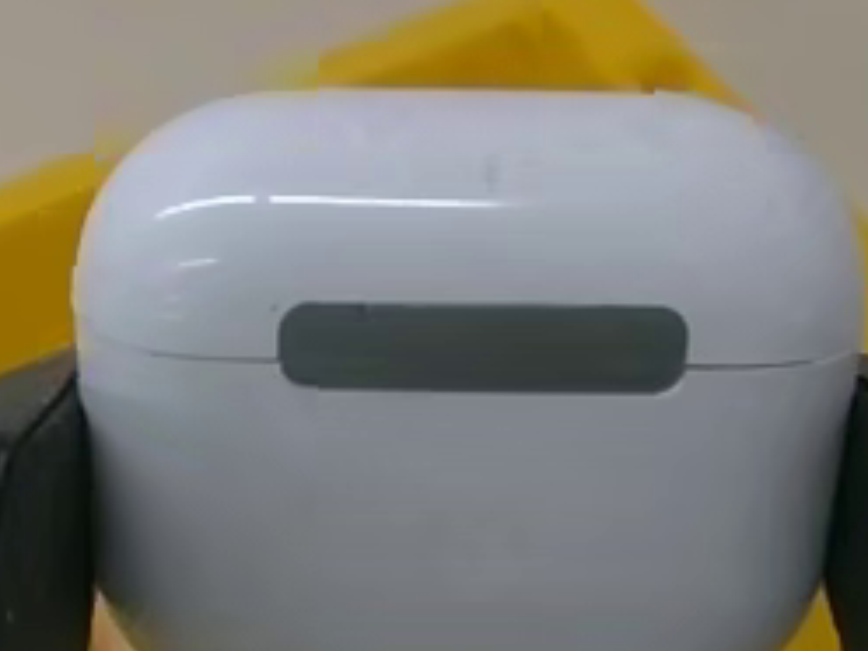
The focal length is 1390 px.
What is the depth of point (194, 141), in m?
0.089
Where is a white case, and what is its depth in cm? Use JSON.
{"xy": [460, 400], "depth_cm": 8.5}
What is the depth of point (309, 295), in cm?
8.4
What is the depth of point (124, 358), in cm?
8.6
